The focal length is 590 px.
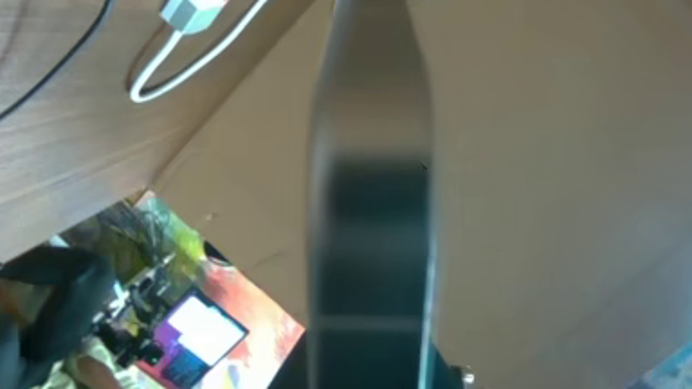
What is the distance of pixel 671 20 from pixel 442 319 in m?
0.568

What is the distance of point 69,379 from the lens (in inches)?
74.66

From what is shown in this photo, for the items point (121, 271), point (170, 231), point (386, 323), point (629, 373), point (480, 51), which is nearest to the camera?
point (386, 323)

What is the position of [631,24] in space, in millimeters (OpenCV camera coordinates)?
(395, -235, 776)

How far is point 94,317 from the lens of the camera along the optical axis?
196.7cm

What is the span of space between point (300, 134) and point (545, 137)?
14.79 inches

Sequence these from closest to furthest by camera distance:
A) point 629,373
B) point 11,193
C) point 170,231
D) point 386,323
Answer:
point 386,323 → point 11,193 → point 629,373 → point 170,231

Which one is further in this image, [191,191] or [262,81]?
[191,191]

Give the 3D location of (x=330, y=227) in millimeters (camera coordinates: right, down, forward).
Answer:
(-1, 3, 55)

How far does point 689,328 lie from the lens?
0.930 m

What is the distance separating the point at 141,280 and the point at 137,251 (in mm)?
135

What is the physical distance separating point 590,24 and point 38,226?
2.464ft

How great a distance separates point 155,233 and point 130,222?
11.6 cm

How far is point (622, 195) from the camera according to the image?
868mm

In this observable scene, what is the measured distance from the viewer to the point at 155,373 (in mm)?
2740

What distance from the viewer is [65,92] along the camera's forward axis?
45.2 cm

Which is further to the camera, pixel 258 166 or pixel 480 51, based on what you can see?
pixel 258 166

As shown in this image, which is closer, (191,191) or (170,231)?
(191,191)

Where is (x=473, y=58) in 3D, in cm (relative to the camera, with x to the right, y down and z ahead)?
(18.7, -20.0, 83.9)

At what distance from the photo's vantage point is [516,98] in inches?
33.22

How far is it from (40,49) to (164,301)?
240.6 cm

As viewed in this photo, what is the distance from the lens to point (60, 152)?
547 mm

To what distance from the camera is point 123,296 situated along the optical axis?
2.303 m
